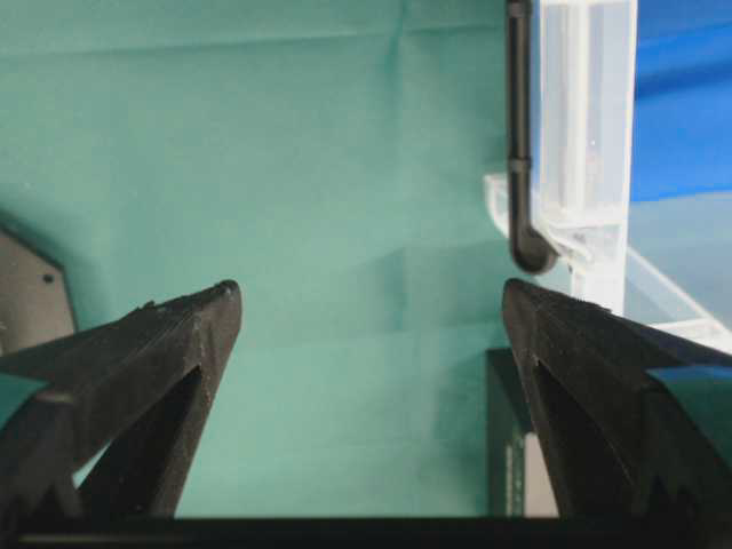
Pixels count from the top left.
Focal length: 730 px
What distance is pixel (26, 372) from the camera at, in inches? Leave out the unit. 4.1
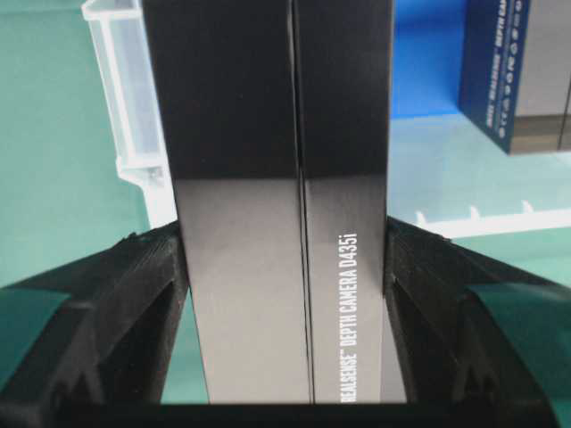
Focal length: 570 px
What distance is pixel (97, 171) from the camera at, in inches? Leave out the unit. 17.5
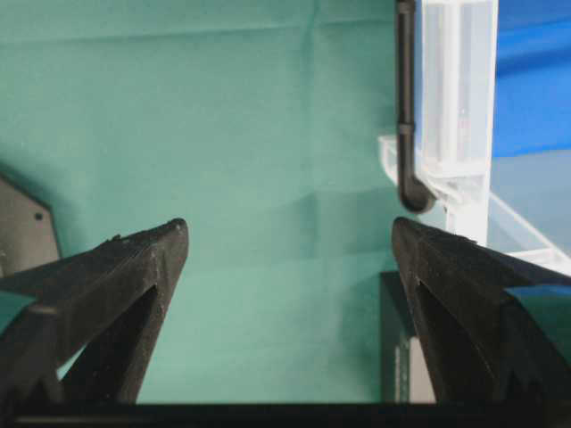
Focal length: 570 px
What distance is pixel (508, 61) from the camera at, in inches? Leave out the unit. 14.9
